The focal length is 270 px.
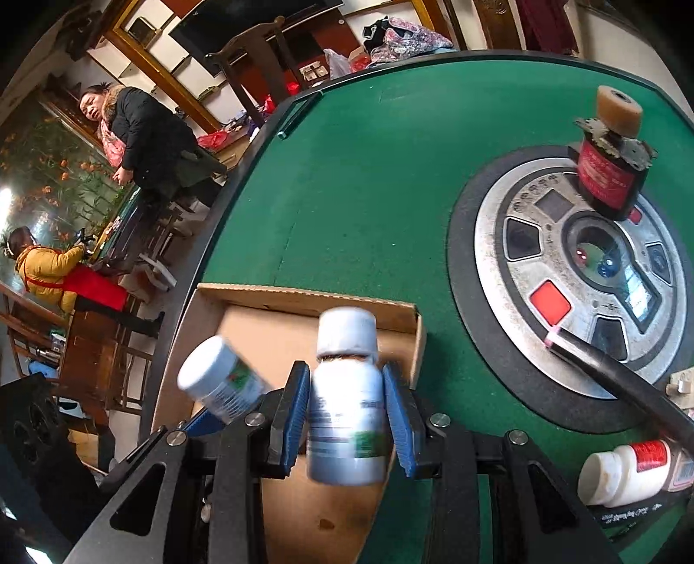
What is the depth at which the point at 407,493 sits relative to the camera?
111 millimetres

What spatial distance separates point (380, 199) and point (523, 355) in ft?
0.51

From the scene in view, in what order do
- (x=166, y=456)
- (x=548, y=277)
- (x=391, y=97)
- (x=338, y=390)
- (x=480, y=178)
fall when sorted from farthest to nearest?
(x=391, y=97) → (x=480, y=178) → (x=548, y=277) → (x=338, y=390) → (x=166, y=456)

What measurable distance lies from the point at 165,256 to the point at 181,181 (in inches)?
59.33

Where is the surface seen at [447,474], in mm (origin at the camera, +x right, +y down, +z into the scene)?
(25, 42, 51)

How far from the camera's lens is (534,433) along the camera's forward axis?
9.5 cm

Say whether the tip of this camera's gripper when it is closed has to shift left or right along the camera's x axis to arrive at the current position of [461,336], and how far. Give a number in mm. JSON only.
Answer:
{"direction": "right", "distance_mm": 64}

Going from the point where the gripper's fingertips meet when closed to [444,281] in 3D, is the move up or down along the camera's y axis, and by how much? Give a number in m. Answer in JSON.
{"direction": "up", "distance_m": 0.047}

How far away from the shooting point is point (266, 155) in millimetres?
341

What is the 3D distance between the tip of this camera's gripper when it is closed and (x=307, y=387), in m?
0.03

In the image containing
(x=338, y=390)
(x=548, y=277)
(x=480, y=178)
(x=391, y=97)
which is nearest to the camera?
(x=338, y=390)

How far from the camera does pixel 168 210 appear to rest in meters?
1.52

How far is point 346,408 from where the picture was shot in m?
0.09

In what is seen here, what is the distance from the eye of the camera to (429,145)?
203 millimetres

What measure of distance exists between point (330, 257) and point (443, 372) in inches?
4.55

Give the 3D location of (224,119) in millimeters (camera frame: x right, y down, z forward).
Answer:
(-1199, -1824, 2054)

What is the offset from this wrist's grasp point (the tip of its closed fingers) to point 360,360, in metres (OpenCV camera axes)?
(0.006, -0.013, -0.029)

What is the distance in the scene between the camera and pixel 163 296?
6.395 ft

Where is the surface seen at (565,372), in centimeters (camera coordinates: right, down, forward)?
(11.4, 3.7, 9.7)

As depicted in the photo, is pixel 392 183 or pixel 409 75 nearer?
pixel 392 183

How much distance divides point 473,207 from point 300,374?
15.3 centimetres

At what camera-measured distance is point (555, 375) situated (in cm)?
10.0

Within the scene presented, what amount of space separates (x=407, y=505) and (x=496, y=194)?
20.3 cm

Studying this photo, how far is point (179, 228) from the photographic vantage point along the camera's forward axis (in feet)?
6.97

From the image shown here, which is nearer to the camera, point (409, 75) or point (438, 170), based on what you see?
point (438, 170)

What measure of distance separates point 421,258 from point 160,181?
142.0cm

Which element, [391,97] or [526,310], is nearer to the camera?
[526,310]
